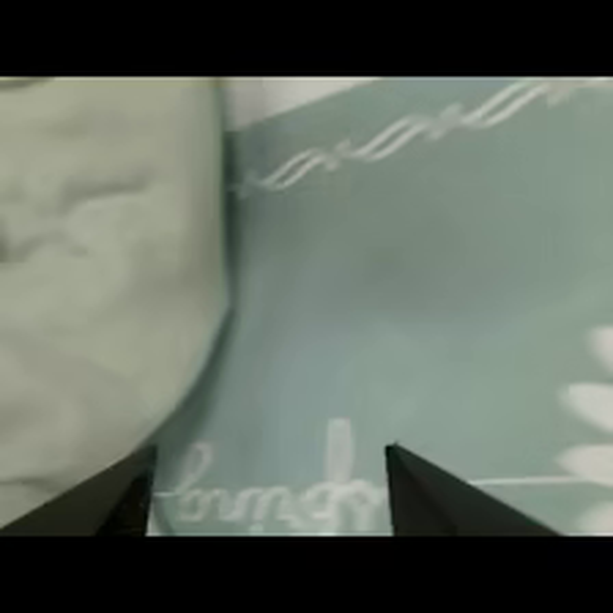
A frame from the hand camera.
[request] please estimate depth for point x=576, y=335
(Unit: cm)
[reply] 17.7
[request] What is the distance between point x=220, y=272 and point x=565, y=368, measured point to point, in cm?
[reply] 11.8
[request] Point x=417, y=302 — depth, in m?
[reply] 0.197
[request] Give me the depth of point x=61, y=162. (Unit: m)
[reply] 0.251
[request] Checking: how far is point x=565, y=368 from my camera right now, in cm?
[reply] 18.0
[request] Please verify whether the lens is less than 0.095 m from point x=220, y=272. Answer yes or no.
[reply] No.
